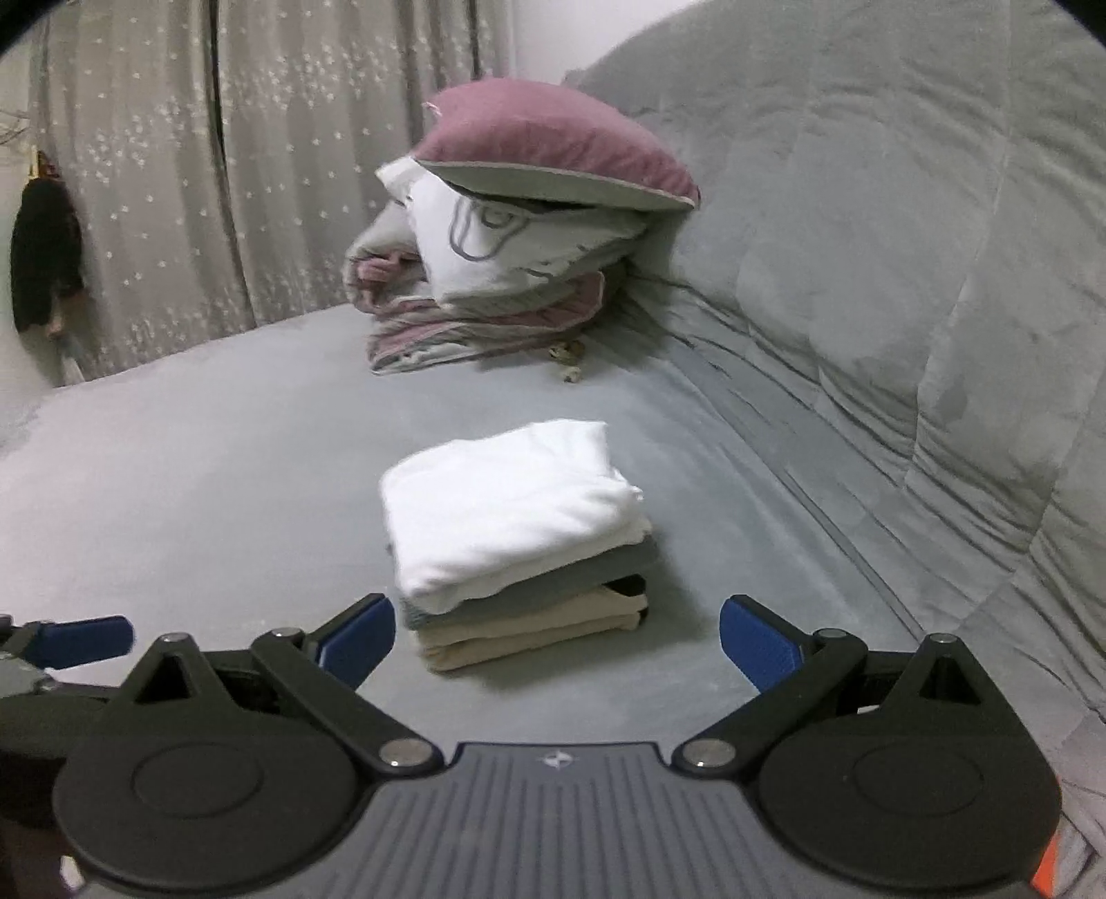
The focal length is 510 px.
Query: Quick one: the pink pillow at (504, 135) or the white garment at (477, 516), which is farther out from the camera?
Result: pink pillow
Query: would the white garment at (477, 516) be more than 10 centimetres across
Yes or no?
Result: yes
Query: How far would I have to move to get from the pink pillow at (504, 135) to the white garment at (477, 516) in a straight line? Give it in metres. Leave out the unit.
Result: 0.530
